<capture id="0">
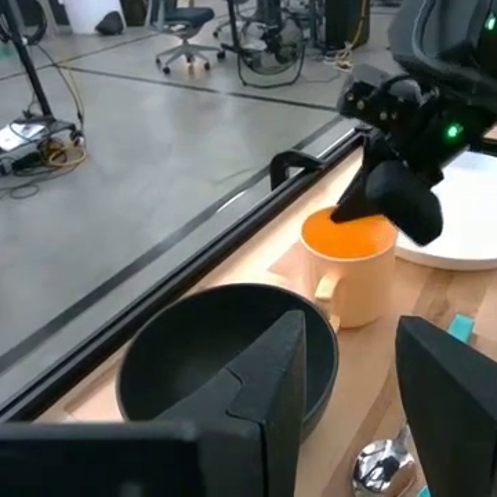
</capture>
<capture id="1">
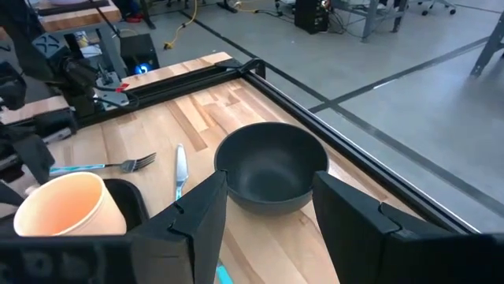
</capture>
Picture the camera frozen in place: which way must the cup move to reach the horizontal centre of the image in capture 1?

right

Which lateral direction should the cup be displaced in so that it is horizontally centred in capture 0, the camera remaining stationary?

left

